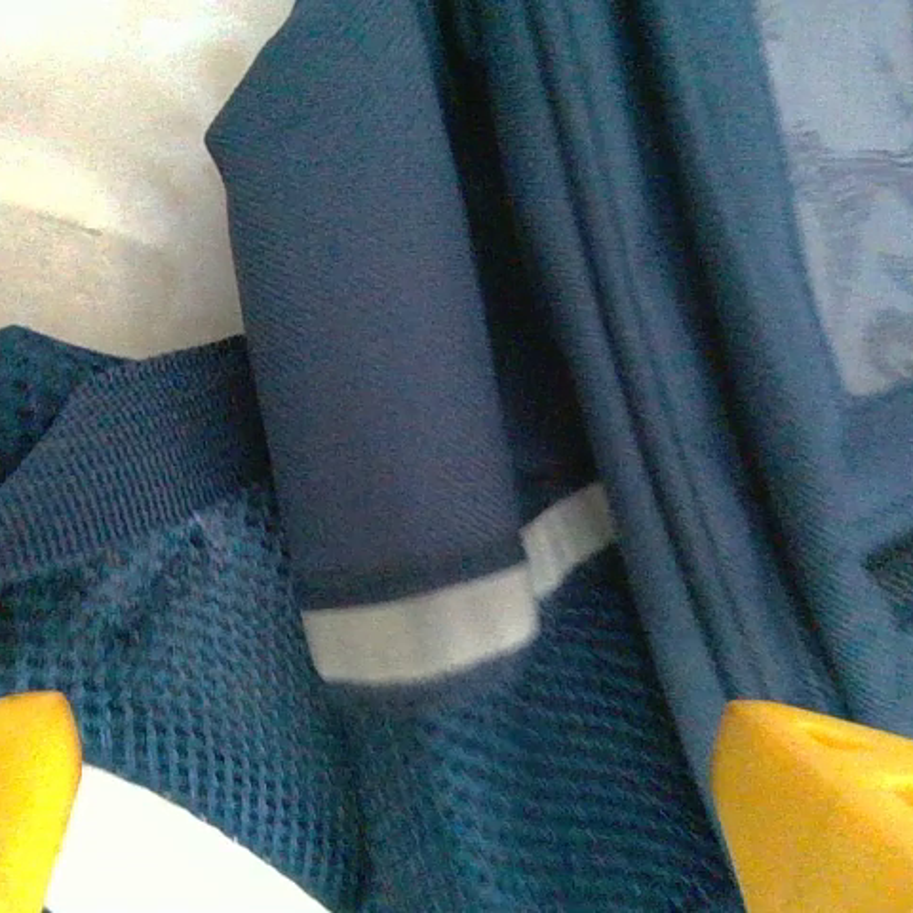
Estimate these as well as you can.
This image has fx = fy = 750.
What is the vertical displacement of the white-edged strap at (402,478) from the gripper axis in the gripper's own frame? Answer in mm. Up 27 mm
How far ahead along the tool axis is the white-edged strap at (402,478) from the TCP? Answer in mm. 18 mm
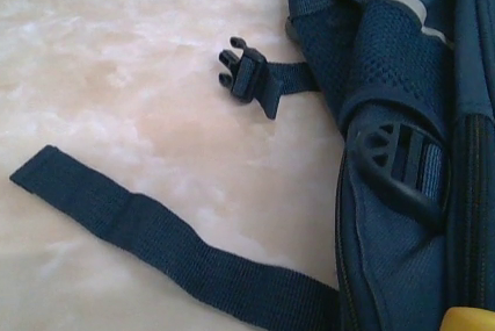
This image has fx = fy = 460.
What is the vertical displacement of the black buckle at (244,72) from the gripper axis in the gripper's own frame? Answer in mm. Up 10 mm
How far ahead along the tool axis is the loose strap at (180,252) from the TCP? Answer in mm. 75 mm
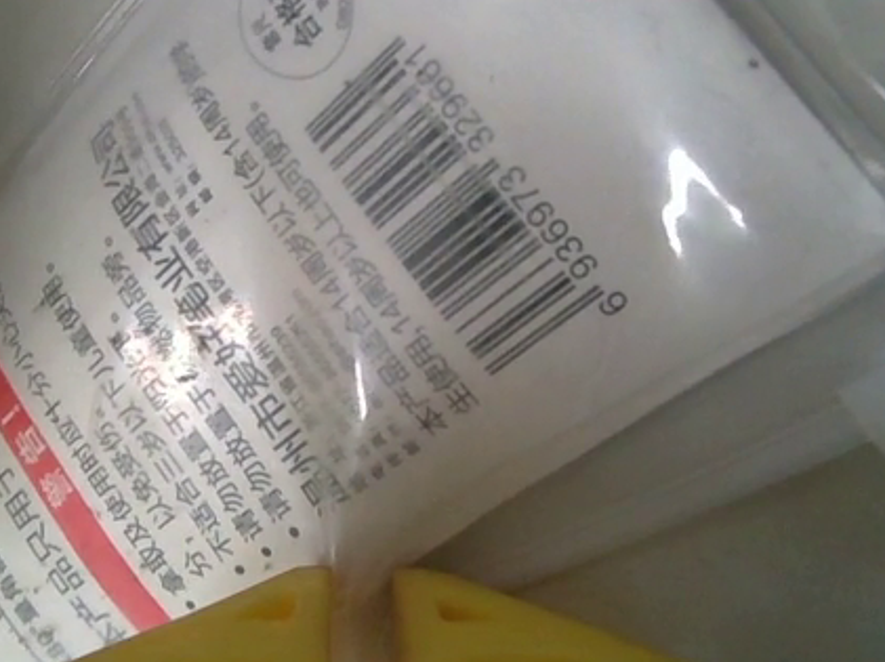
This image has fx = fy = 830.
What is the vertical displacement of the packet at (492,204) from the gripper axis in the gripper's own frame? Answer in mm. Up 45 mm
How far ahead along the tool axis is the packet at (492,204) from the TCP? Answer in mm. 10 mm
